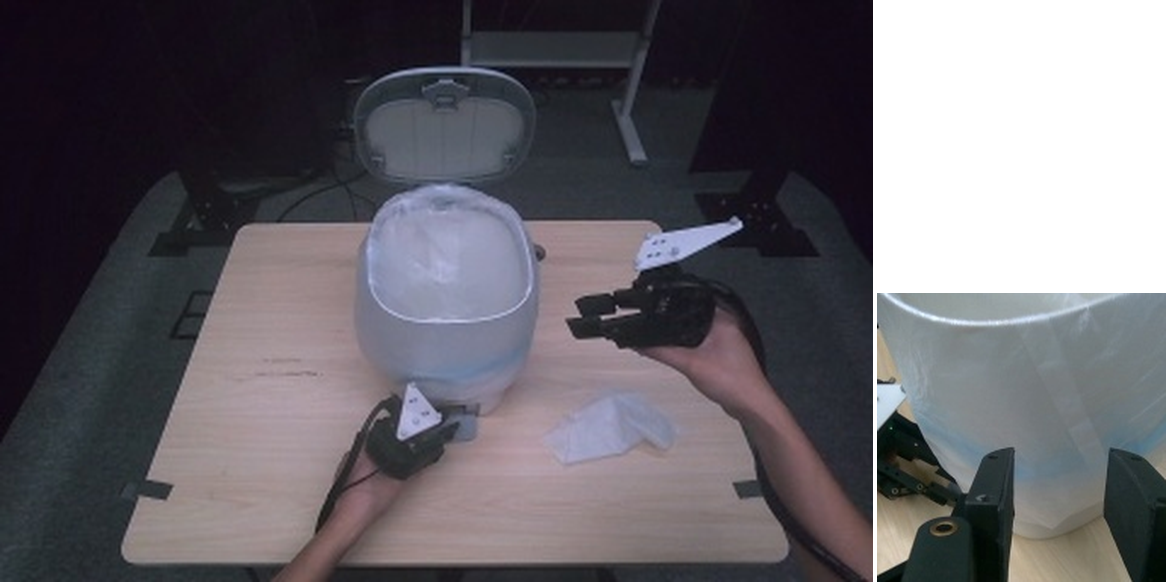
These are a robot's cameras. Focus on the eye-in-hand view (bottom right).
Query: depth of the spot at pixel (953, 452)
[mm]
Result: 204
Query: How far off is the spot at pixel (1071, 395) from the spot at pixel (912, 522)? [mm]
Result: 261
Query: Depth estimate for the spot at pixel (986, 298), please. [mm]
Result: 264
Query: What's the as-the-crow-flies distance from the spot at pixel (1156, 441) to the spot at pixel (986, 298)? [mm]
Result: 172
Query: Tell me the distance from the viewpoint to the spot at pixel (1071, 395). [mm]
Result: 143
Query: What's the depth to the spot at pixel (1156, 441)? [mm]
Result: 185
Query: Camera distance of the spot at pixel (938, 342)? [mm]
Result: 131
